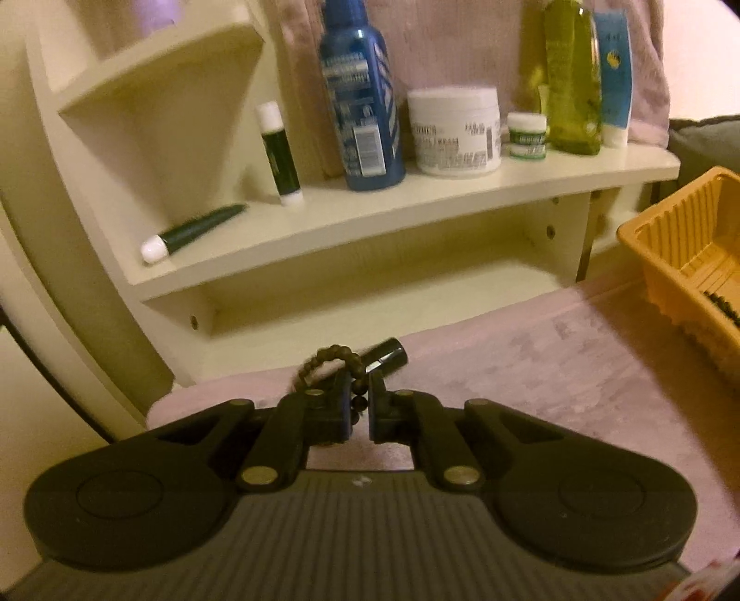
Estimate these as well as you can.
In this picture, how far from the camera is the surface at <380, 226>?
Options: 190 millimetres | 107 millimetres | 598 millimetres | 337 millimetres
190 millimetres
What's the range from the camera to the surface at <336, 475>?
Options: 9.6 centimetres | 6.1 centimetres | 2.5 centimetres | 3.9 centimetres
6.1 centimetres
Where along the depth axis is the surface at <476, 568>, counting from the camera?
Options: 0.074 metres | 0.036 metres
0.036 metres
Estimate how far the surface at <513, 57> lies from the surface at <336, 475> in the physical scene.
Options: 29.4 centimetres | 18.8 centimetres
29.4 centimetres
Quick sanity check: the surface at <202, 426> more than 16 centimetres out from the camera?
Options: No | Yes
No
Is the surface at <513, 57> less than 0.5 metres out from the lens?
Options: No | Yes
Yes
